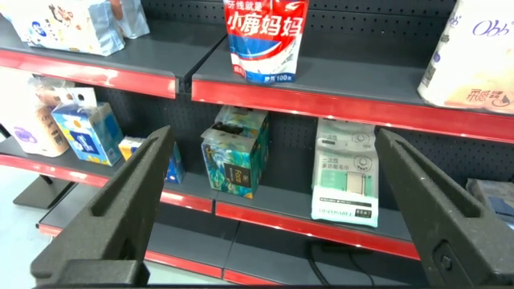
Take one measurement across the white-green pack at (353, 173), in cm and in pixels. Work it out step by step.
Real size ≈ 16.8 cm
Edges: (313, 170), (377, 175)
Size in the image = sqrt((377 - 313)^2 + (175 - 170)^2) = 64 px
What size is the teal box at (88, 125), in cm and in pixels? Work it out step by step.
Real size ≈ 18.3 cm
Edges: (78, 105), (108, 164)
Size in the image = sqrt((108 - 78)^2 + (164 - 105)^2) = 66 px
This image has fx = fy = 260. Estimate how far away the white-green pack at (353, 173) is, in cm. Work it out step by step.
Depth = focal length * real size / size in the image = 260 * 16.8 / 64 = 68.2 cm
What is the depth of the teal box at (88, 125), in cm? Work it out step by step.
Depth = focal length * real size / size in the image = 260 * 18.3 / 66 = 72.1 cm
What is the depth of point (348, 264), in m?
0.943
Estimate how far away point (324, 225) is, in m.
0.680
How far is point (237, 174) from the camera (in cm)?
68.1
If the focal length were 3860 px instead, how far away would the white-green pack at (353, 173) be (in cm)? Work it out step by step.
Depth = focal length * real size / size in the image = 3860 * 16.8 / 64 = 1013.2 cm
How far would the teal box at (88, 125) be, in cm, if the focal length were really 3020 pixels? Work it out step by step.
Depth = focal length * real size / size in the image = 3020 * 18.3 / 66 = 837.4 cm
